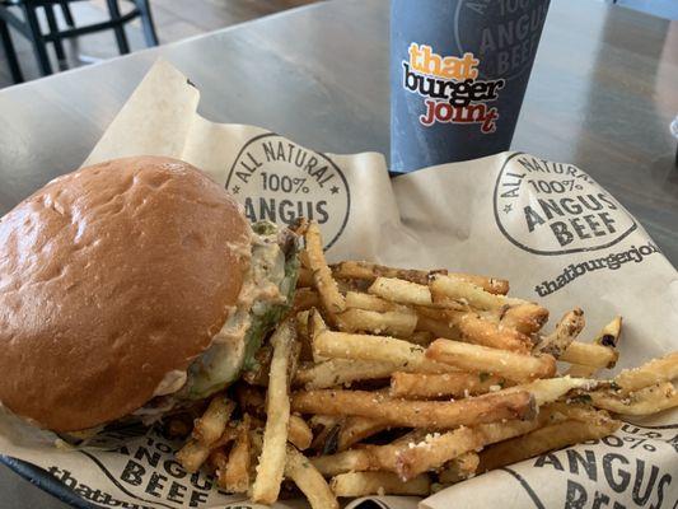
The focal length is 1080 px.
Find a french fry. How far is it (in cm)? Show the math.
Location: (416, 407)
Edges: (291, 402), (533, 412)
Apparent size = √((533 − 291)² + (412 − 402)²) = 242 px
Physical size ≈ 9.0 cm
Distance = focal length × physical size / apparent size = 1080 × 9.0 / 242 = 40.2 cm
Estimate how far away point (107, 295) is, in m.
0.402
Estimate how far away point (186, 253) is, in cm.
41.4
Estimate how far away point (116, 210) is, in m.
0.423
